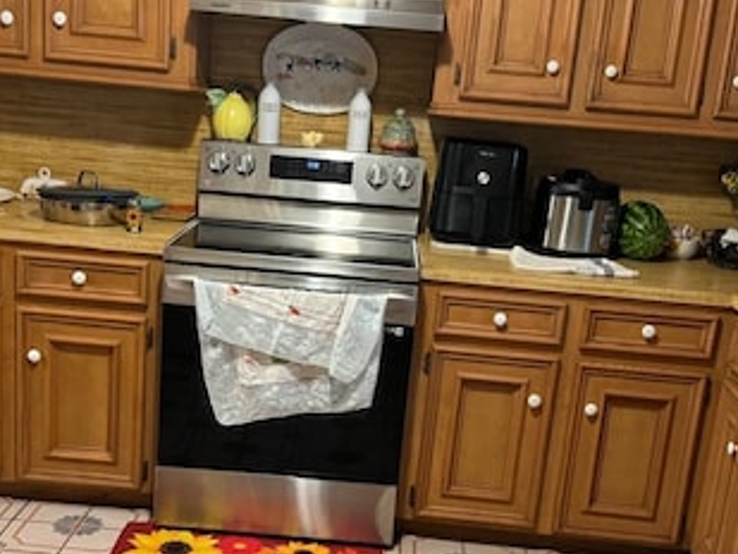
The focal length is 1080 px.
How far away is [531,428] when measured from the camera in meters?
3.16

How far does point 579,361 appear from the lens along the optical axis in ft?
10.2

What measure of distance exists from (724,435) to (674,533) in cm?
40

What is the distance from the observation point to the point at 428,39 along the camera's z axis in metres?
3.58

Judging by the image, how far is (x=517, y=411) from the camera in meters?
3.16

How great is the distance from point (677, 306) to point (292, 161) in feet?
4.10

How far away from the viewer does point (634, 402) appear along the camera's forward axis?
3138 mm

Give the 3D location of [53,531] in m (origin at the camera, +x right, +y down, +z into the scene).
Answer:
(-0.94, 0.76, 3.13)

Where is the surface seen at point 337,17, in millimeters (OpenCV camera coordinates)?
(-91, -735, 3140)

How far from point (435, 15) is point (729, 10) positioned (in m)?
0.87

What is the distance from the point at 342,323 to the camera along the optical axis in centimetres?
297

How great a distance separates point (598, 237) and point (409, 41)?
885mm

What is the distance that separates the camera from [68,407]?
10.5 feet

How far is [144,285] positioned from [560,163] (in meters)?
1.45

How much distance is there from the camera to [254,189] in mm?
3455

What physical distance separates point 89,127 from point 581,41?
163cm

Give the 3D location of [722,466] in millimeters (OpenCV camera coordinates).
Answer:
(983, 530, 2992)

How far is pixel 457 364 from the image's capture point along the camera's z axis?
10.3ft
